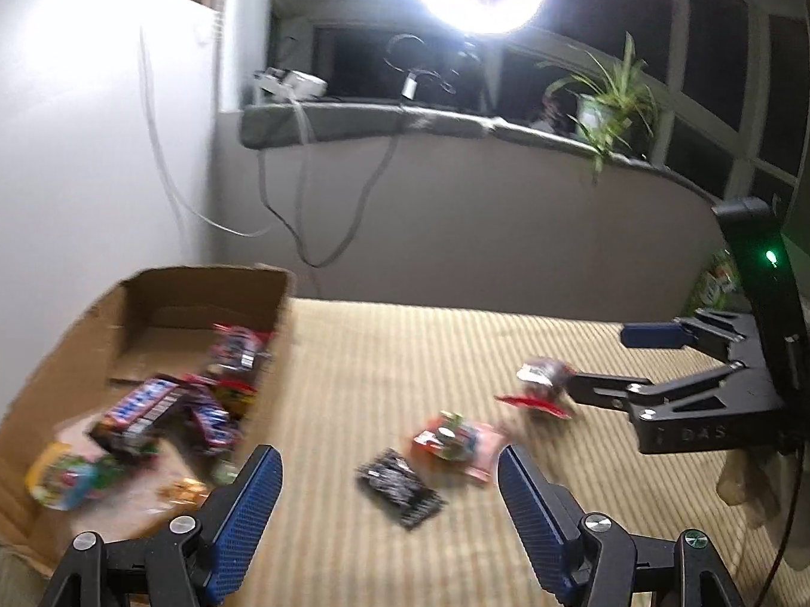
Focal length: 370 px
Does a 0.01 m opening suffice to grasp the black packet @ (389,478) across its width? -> nope
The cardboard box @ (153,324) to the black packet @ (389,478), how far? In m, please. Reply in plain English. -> The distance from the cardboard box @ (153,324) to the black packet @ (389,478) is 0.268 m.
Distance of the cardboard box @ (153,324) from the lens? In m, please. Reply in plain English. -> Seen from the camera, the cardboard box @ (153,324) lies at a depth of 0.303 m.
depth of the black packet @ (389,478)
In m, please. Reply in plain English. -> The depth of the black packet @ (389,478) is 0.210 m.
